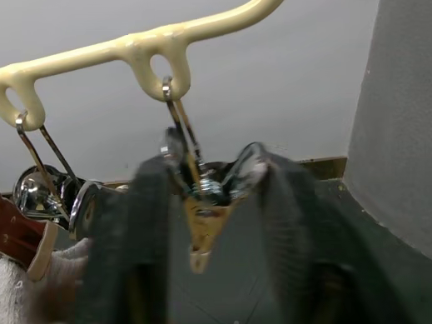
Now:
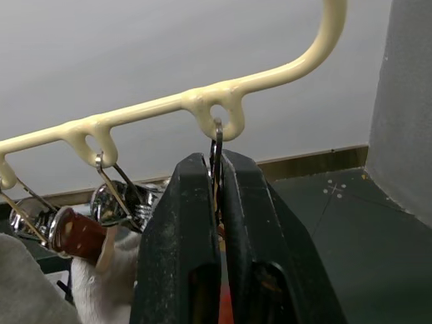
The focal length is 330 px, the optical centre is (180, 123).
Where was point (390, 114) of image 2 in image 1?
[369, 127]
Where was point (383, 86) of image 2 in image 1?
[364, 98]
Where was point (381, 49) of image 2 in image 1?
[364, 62]
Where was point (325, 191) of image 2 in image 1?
hidden
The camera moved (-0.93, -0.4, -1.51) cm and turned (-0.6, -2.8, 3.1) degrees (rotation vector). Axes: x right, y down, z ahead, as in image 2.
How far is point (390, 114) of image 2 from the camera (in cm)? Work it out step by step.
Same point in image 1: (369, 127)
Lens distortion: small
Without the rotation = (369, 127) rotated by (0.6, 2.8, -3.1) degrees = (391, 113)
Shift in x = 391 - 390 = 1 px, too small to triangulate
Depth ≈ 82.4 cm
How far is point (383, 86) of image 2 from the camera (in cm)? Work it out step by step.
Same point in image 1: (364, 98)
Lens distortion: small
Without the rotation = (364, 98) rotated by (0.6, 2.8, -3.1) degrees = (384, 83)
Shift in y = 83 - 86 = -3 px, too small to triangulate
Depth ≈ 82.4 cm
